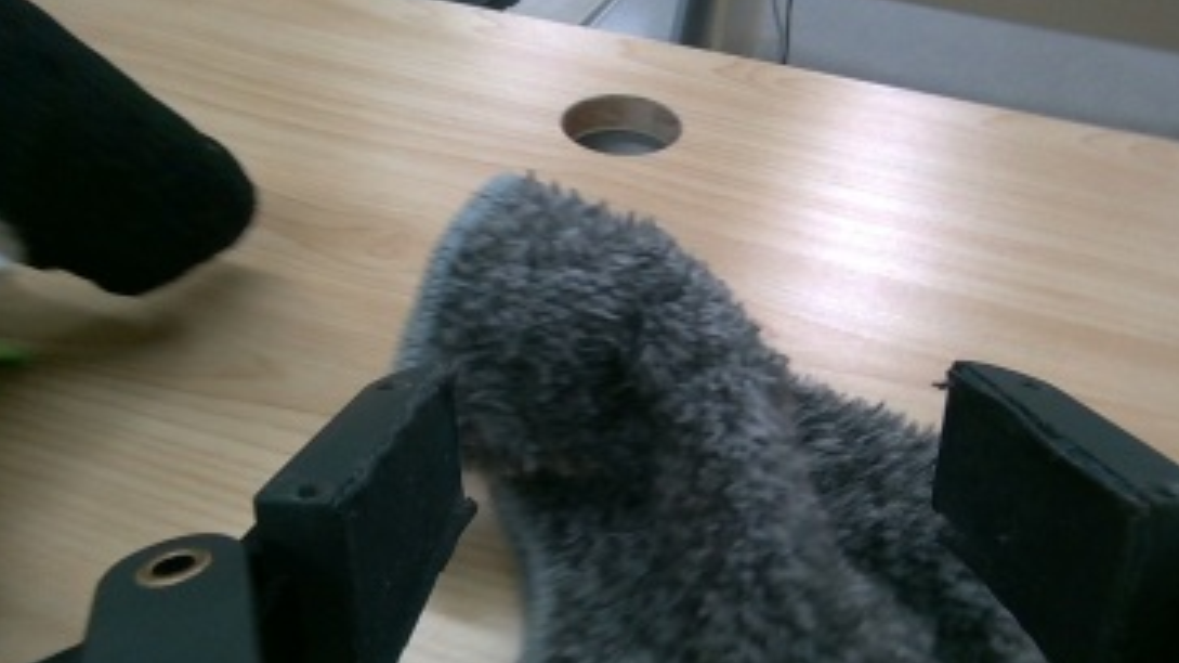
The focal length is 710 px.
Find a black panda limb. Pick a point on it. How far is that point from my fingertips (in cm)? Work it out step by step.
Where the fingertips would meet: pixel (697, 404), depth: about 11.2 cm
Black panda limb: pixel (95, 154), depth: about 15.7 cm
Ahead = object depth - fingertip depth = 15.7 - 11.2 = 4.5 cm
Right of the fingertips: about -13.2 cm
Down from the fingertips: about -5.4 cm
Straight-line distance = sqrt(ahead^2 + right^2 + down^2) = sqrt(4.5^2 + (-13.2)^2 + (-5.4)^2) = 15.0 cm
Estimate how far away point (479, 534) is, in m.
0.162
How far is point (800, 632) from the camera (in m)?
0.103
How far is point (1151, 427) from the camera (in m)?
0.197
